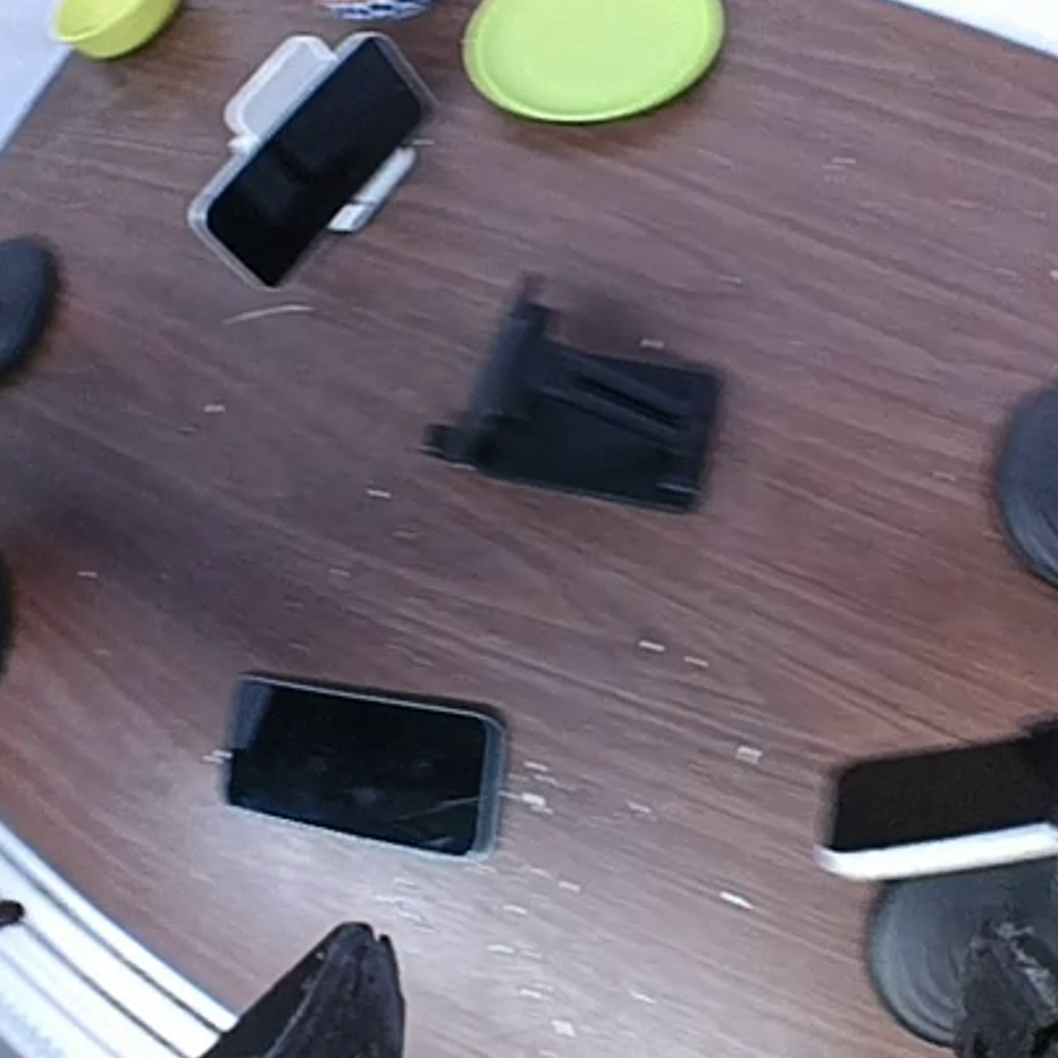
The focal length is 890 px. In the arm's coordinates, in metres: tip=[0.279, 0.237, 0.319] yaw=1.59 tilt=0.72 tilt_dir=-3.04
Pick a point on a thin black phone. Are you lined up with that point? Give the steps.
Thin black phone: at (379, 765)
Where the gripper would land, going straight down: (722, 816)
Offset right in the picture ≈ -0.163 m
Offset up in the picture ≈ 0.023 m
Picture right, in the arm's axes = (cos(yaw), sin(yaw)) = (cos(1.59), sin(1.59)) = (-0.019, 1.000)
Picture up, in the arm's axes = (-sin(yaw), cos(yaw)) = (-1.000, -0.019)
Move = offset right · picture right + offset up · picture up = -0.163 · (-0.019, 1.000) + 0.023 · (-1.000, -0.019) = (-0.020, -0.163) m
Target = tip + move = (0.279, 0.237) + (-0.020, -0.163) = (0.259, 0.074) m
Length of the move = √((-0.020)² + (-0.163)²) = 0.164 m
Lined up (within 0.02 m)? 0.164 ≥ 0.02, so no
